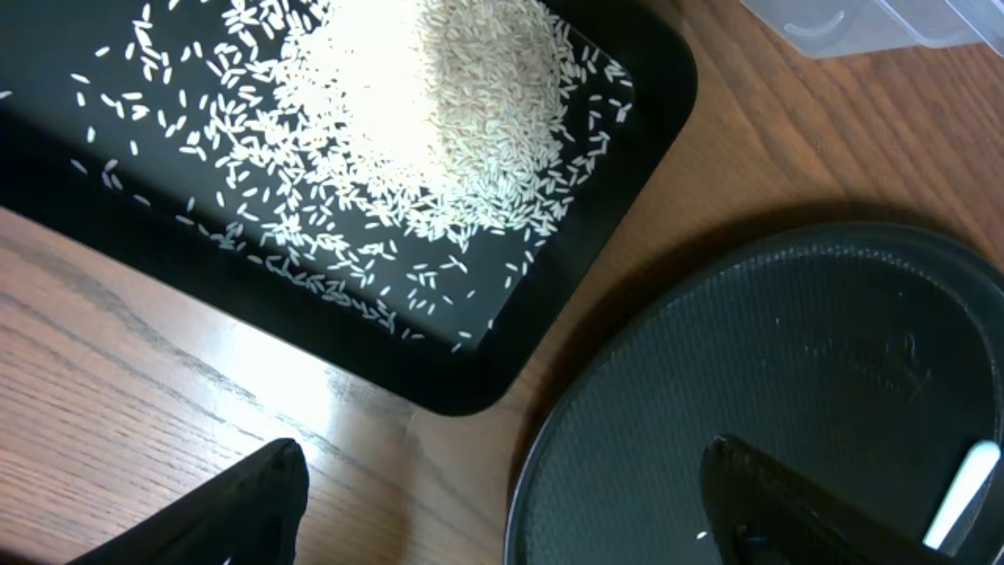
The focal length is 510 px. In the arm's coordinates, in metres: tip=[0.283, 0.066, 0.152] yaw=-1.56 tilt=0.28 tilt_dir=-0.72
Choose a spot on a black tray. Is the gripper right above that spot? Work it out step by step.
Black tray: at (451, 382)
Going straight down, the gripper lands at: (441, 271)
Gap right in the picture ≈ 0.003 m
Gap up in the picture ≈ -0.052 m
Picture right, in the arm's axes = (cos(yaw), sin(yaw)) = (cos(-1.56), sin(-1.56)) = (0.011, -1.000)
Picture up, in the arm's axes = (-sin(yaw), cos(yaw)) = (1.000, 0.011)
Move = gap right × picture right + gap up × picture up = 0.003 × (0.011, -1.000) + (-0.052) × (1.000, 0.011) = (-0.052, -0.004) m
Target = tip + move = (0.283, 0.066) + (-0.052, -0.004) = (0.231, 0.062) m
Length of the move = √((-0.052)² + (-0.004)²) = 0.052 m
Lined up (within 0.02 m)? 0.052 ≥ 0.02, so no
